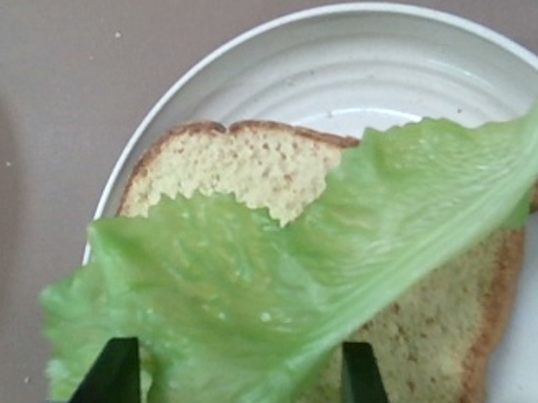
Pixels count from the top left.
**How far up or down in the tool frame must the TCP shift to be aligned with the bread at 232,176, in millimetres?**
You'd move 42 mm up.

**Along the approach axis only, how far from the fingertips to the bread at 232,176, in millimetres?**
Close to 63 mm.

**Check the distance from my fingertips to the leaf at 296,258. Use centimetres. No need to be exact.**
Distance is 4 cm.

